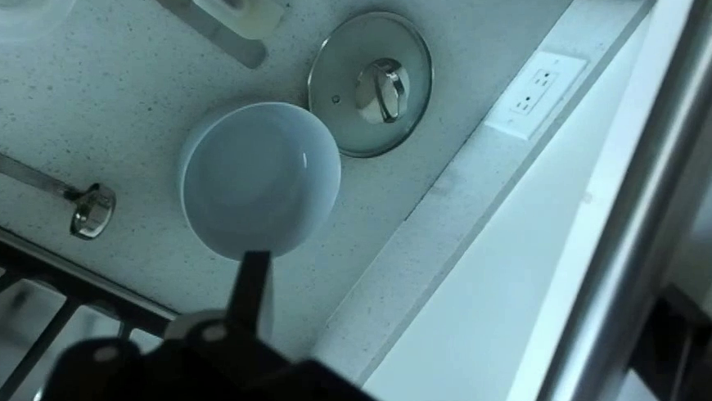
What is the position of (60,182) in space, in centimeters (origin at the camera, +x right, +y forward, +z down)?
(-29.0, 57.2, -1.7)

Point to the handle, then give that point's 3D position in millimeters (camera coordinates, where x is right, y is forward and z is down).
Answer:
[646, 186], at (63, 136, -3)

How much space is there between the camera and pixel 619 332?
14.1cm

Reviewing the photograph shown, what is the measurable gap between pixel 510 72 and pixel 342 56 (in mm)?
274

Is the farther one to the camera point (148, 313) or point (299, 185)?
point (299, 185)

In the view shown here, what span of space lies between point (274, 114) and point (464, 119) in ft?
1.00

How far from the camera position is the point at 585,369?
0.470 feet

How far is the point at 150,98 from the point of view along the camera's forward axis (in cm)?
59.1

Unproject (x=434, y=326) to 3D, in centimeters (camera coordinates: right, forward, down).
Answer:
(9.5, 73.8, 15.5)

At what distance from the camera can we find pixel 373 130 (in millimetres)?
732

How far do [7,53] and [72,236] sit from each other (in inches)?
7.34

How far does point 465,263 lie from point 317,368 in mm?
677

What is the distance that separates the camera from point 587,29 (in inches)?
31.69

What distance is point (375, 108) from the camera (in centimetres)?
71.2

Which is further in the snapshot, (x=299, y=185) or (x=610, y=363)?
(x=299, y=185)

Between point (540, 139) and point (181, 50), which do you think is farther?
point (540, 139)

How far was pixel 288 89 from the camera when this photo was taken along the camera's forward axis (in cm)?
66.8

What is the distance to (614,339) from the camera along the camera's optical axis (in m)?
0.14
